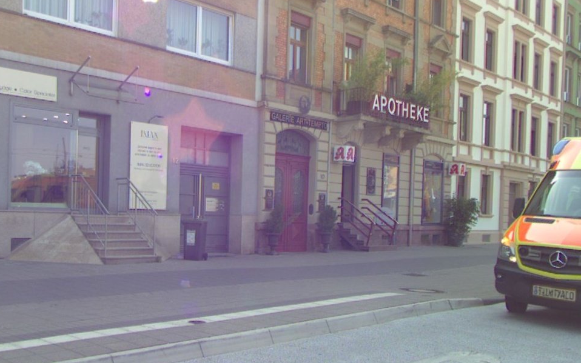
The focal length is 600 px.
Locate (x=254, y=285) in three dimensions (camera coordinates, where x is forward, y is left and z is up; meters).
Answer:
(10.19, 0.62, -1.69)

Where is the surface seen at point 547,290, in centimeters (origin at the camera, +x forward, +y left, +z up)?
(858, -327, -139)

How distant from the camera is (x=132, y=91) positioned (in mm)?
15343

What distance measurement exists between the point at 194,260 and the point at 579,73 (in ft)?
115

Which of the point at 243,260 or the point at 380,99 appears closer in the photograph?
the point at 243,260

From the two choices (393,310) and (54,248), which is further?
(54,248)

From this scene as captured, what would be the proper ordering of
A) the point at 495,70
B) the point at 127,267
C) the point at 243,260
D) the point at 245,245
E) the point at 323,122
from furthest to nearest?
1. the point at 495,70
2. the point at 323,122
3. the point at 245,245
4. the point at 243,260
5. the point at 127,267

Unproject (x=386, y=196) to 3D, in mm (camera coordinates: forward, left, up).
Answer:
(24862, -3619, -581)

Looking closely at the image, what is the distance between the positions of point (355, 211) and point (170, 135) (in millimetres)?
9205

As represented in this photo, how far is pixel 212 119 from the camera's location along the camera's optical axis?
691 inches

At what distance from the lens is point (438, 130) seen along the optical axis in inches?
1093

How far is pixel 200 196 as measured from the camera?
17.8 m

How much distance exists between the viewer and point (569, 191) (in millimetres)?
10773

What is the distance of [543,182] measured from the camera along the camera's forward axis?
10165 mm

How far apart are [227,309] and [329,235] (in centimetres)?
1374

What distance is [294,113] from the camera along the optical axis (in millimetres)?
20128

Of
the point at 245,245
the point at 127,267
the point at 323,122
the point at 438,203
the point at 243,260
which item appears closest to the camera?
the point at 127,267

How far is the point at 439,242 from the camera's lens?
27667 millimetres

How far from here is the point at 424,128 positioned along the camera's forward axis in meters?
25.2

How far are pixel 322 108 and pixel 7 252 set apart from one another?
12.1m

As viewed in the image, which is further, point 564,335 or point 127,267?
point 127,267

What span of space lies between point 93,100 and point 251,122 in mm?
5716

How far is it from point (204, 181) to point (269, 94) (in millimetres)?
3406
